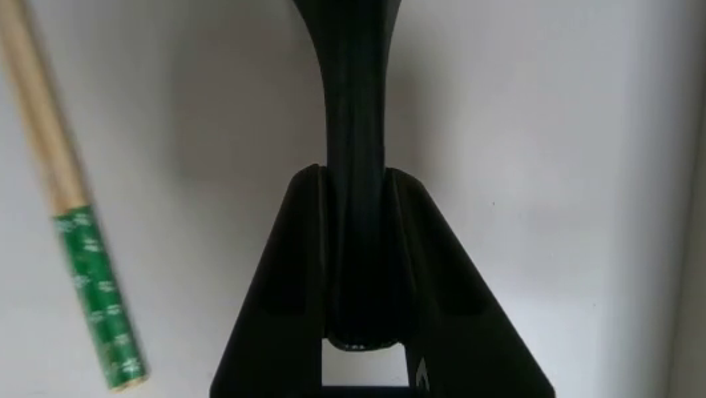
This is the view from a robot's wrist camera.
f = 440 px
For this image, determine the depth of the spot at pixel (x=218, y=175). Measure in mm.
166 mm
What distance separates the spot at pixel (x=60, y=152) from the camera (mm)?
157 mm
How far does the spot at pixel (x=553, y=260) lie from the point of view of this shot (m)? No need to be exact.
0.18 m
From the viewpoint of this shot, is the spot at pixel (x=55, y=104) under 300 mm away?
yes
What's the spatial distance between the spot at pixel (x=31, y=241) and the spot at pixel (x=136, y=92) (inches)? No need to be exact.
3 in
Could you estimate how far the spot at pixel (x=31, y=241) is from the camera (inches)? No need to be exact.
6 in
